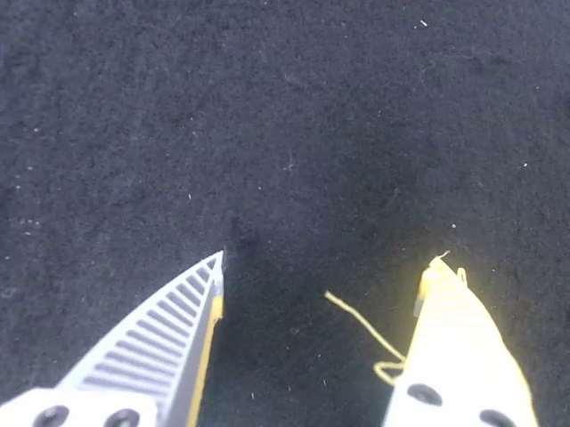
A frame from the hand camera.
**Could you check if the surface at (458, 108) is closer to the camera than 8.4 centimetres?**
no

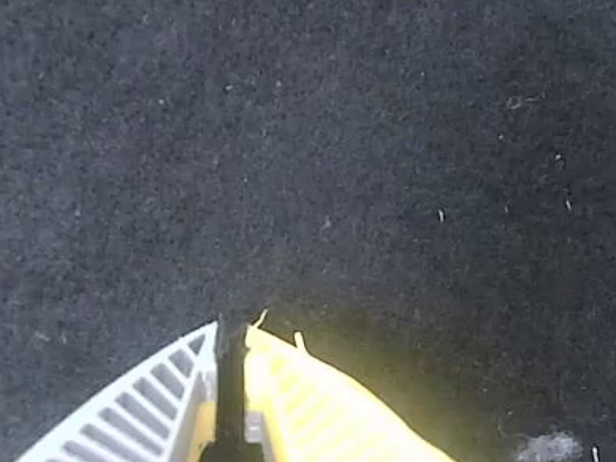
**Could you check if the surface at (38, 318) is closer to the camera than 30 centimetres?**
yes

